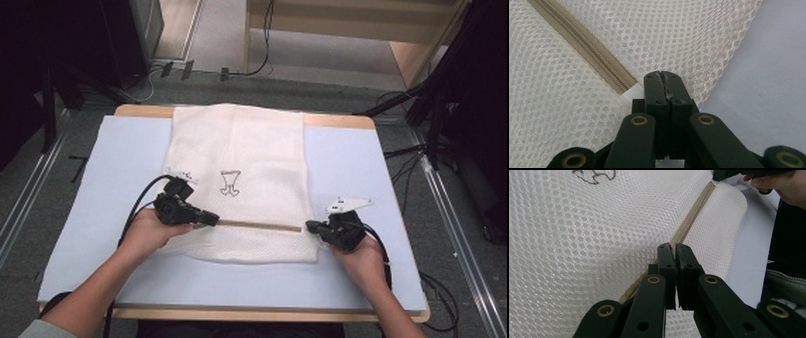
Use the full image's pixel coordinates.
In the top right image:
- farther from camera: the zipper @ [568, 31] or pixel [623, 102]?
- The farther one is the zipper @ [568, 31].
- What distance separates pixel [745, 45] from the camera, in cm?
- That's 12.7 cm.
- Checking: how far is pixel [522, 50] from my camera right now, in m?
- About 0.110 m from the camera.
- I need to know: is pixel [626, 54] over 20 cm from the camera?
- no
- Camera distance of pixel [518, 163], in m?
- Pixel [518, 163] sits about 0.087 m away.
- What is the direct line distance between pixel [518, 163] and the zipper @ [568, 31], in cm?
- My estimate is 7.7 cm.
